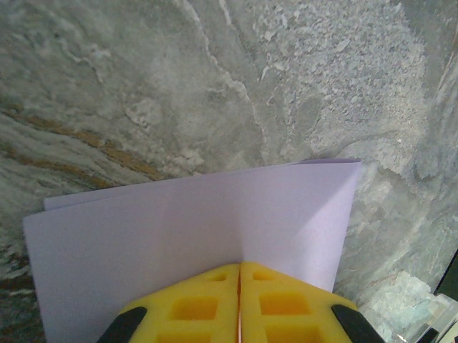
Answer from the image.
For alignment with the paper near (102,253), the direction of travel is left.
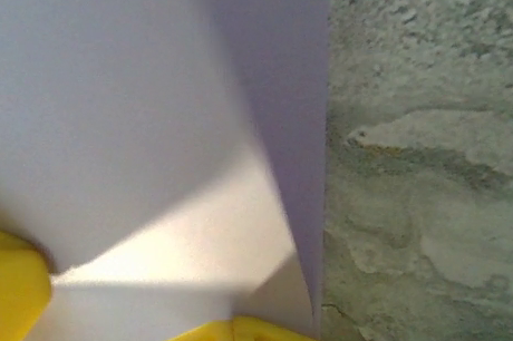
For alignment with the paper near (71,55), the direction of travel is left.
